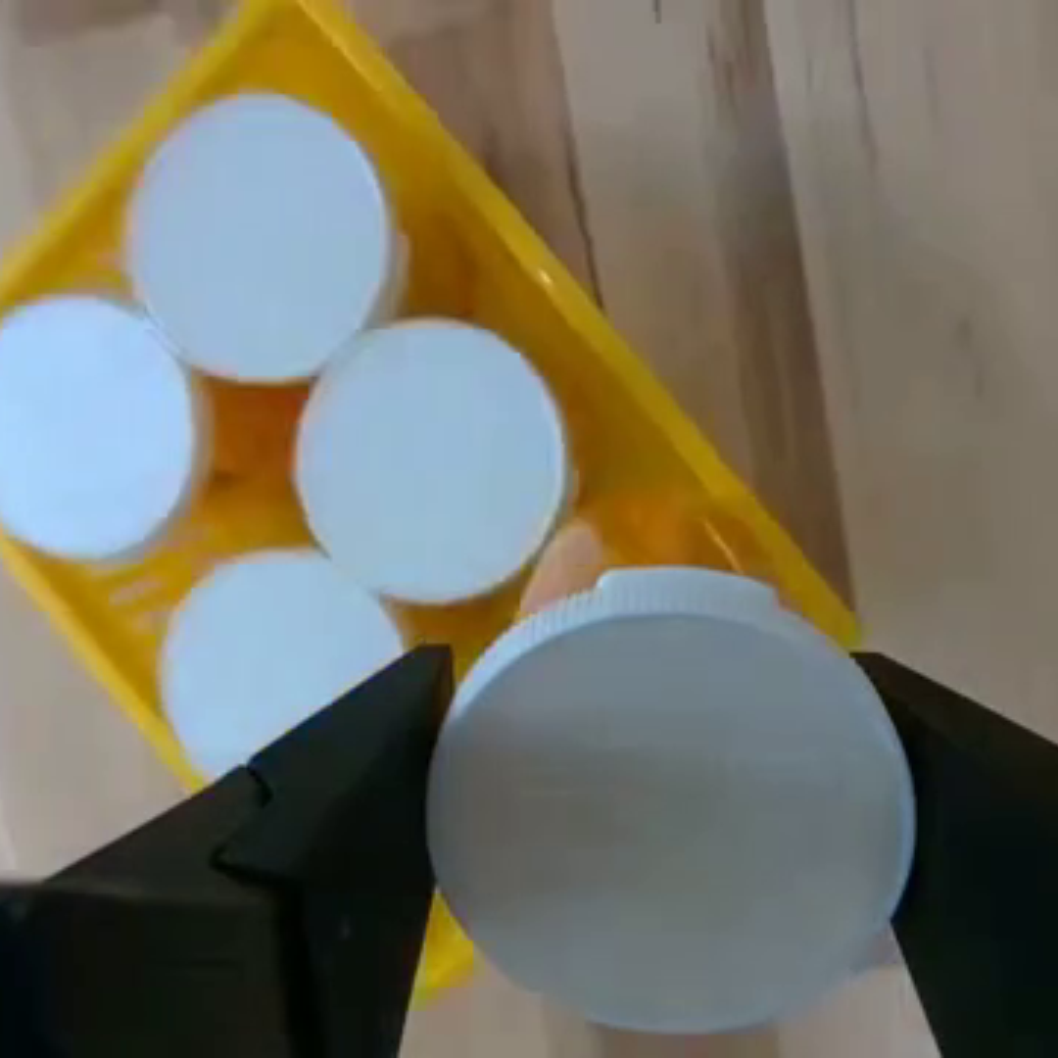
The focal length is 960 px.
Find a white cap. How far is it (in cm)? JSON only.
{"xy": [674, 792], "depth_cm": 8.2}
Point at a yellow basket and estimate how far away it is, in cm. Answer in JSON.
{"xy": [289, 45], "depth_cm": 15.9}
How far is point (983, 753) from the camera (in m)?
0.079
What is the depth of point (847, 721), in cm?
8.1
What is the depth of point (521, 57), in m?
0.203
